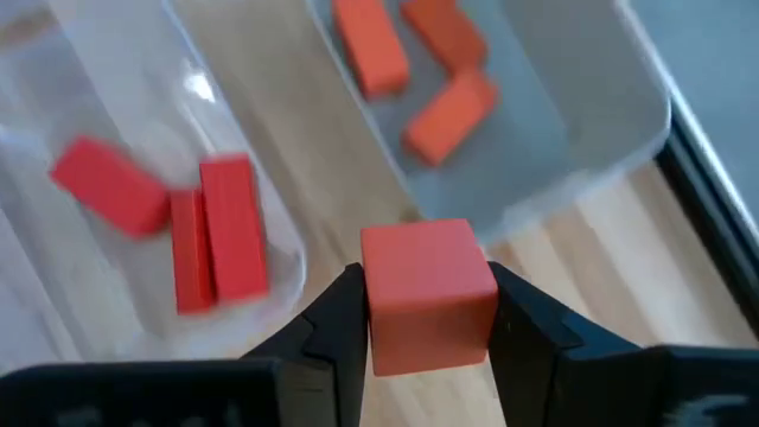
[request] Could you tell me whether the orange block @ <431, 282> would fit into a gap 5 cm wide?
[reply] yes
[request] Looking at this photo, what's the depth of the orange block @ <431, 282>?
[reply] 8.9 cm
